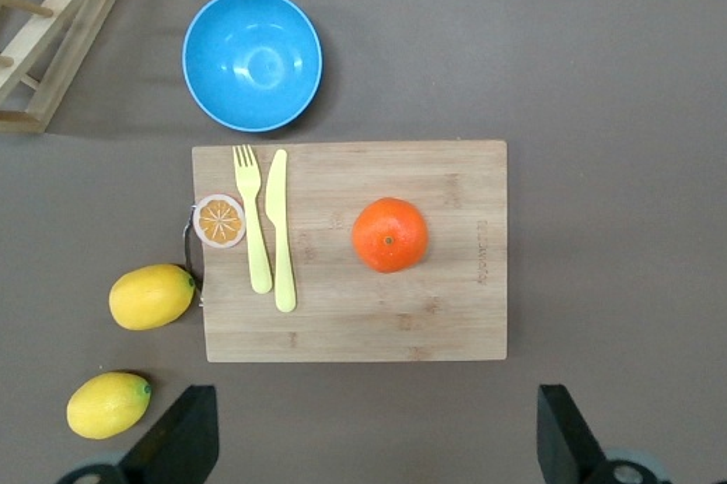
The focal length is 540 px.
jaw tips to the orange located at (388,228) forward along the gripper's pointing direction = 0.35m.
